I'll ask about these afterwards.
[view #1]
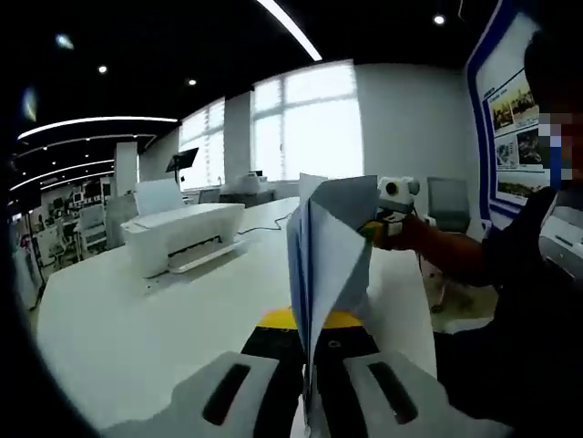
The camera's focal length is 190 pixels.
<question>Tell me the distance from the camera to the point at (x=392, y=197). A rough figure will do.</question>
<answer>34 cm</answer>
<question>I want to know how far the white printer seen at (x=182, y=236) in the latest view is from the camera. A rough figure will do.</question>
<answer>49 cm</answer>
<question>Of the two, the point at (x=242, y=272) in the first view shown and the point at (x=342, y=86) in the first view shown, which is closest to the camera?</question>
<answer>the point at (x=242, y=272) in the first view shown</answer>
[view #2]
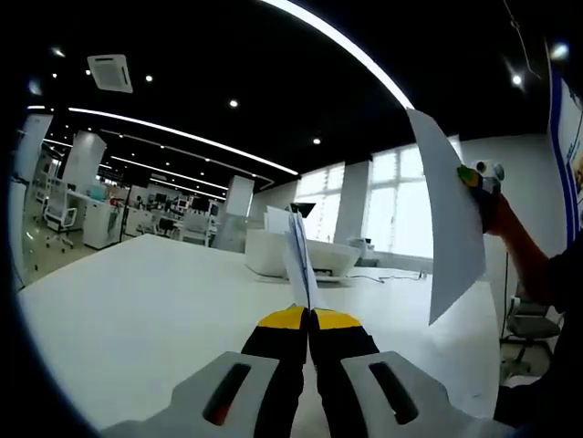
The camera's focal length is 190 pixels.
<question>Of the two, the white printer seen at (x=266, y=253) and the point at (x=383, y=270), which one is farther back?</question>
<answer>the point at (x=383, y=270)</answer>
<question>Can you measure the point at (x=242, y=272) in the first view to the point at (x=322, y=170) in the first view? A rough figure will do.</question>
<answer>225 cm</answer>
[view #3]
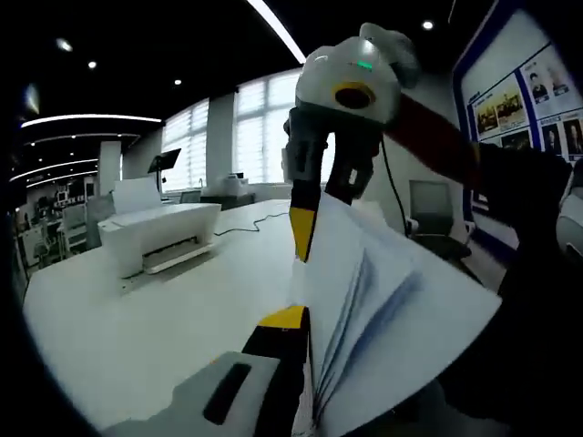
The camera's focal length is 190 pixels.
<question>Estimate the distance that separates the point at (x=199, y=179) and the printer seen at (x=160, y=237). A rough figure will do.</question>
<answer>317 cm</answer>
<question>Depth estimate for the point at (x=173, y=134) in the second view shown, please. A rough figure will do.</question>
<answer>392 cm</answer>
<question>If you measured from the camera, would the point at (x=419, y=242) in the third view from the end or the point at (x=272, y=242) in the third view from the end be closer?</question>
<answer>the point at (x=419, y=242) in the third view from the end</answer>
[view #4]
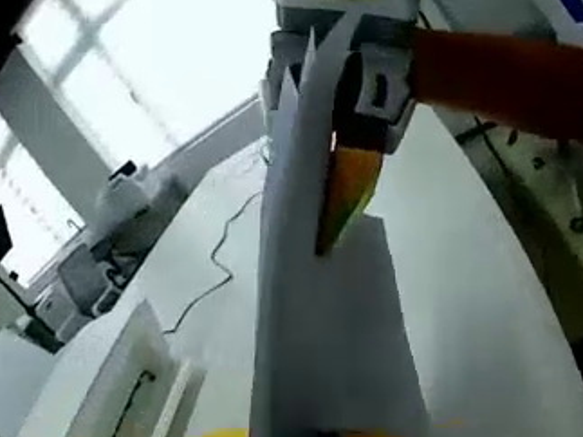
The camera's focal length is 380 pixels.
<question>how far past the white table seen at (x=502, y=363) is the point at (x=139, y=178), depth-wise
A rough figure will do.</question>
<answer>204 cm</answer>
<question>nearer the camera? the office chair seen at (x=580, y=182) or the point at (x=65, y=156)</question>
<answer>the office chair seen at (x=580, y=182)</answer>
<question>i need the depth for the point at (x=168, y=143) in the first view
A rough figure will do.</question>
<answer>390 cm</answer>
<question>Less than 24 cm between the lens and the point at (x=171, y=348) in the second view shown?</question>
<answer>yes</answer>
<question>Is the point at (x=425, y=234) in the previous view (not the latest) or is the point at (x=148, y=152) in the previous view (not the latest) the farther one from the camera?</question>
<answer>the point at (x=148, y=152) in the previous view (not the latest)</answer>
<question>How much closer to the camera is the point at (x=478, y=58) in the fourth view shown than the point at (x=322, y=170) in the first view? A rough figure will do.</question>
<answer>227 cm</answer>
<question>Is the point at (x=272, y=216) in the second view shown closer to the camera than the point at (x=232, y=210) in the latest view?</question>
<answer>yes</answer>
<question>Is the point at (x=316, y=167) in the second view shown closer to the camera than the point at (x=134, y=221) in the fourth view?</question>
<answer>no</answer>
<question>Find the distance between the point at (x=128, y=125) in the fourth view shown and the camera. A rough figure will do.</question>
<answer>260 cm</answer>
